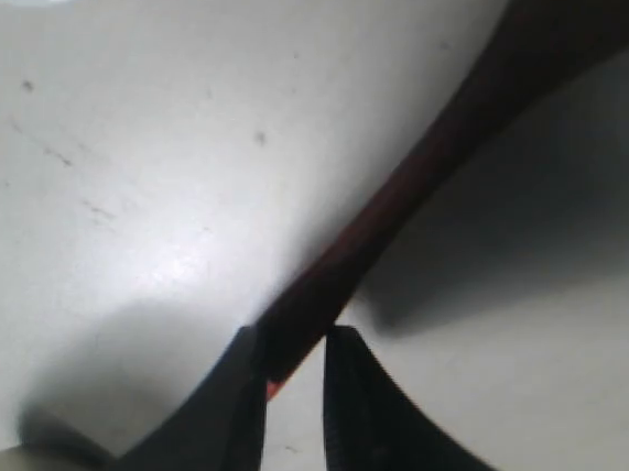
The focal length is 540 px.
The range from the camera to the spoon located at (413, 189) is 3.9 inches.
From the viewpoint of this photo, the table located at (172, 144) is 4.4 inches away.
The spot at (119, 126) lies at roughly 4.5 inches from the camera.
